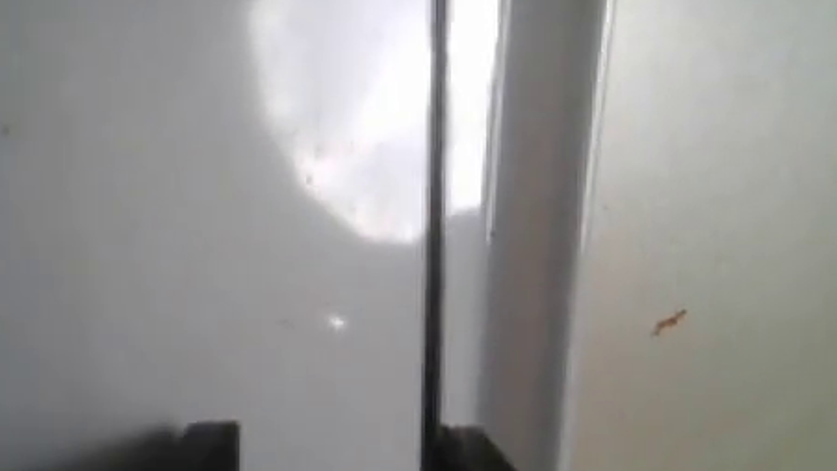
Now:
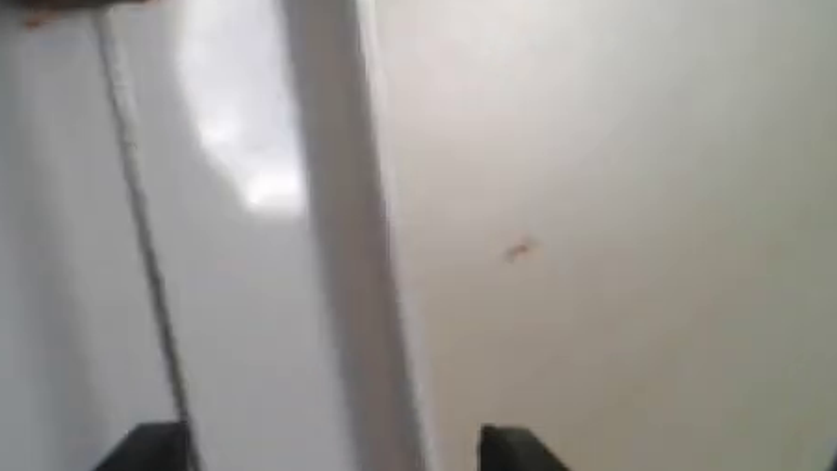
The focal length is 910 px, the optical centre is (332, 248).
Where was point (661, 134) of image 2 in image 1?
[813, 224]
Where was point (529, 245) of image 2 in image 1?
[675, 323]
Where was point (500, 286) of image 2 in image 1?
[638, 364]
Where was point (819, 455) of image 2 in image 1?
out of view
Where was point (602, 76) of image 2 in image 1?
[781, 147]
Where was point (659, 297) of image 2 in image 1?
[768, 403]
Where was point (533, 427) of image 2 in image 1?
out of view
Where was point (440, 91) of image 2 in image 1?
[641, 126]
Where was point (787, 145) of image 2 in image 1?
out of view
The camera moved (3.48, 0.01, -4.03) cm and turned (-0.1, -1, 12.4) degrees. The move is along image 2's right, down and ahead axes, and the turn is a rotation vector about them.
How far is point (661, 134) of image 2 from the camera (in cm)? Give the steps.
Match in image 1: (813, 224)
Lens distortion: small
Corrected for the turn = (813, 224) rotated by (0.1, 1, -12.4) degrees = (817, 117)
Disparity in x = 817 - 661 = 156 px
Pixels from centre = 817 - 332 = 485 px
Depth = (focal length * move right - pixels from centre * move ahead) / disparity = (910 * 3.48 - 485 * (-4.03)) / 156 = (3166.8 - (-1954.55)) / 156 = 5121.35 / 156 = 32.8 cm
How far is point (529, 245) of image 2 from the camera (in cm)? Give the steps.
Match in image 1: (675, 323)
Lens distortion: small
Corrected for the turn = (675, 323) rotated by (0.1, 1, -12.4) degrees = (701, 244)
Disparity in x = 701 - 529 = 172 px
Pixels from centre = 701 - 332 = 369 px
Depth = (focal length * move right - pixels from centre * move ahead) / disparity = (910 * 3.48 - 369 * (-4.03)) / 172 = (3166.8 - (-1487.07)) / 172 = 4653.87 / 172 = 27.1 cm
